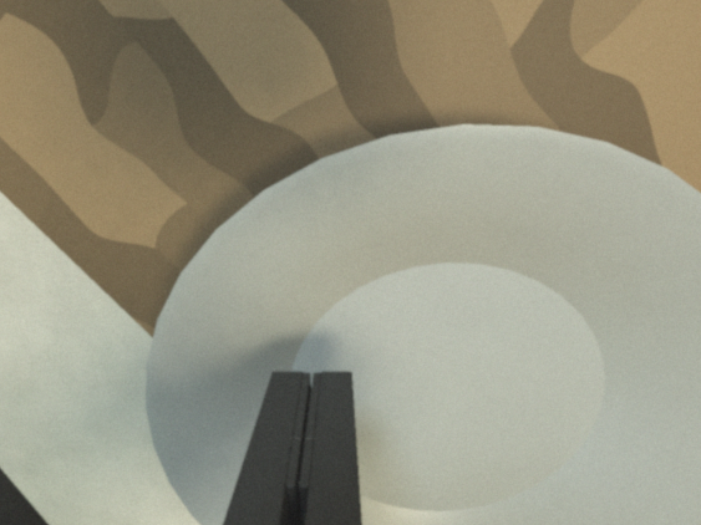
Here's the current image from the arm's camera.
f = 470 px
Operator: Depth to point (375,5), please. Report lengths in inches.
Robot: 3.8 inches
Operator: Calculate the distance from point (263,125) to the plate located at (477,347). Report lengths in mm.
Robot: 78 millimeters
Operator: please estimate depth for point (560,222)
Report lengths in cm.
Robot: 10.2 centimeters
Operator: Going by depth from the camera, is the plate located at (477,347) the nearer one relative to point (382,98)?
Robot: nope
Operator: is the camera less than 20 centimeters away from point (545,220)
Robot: yep
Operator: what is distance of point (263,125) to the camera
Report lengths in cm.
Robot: 10.7 centimeters
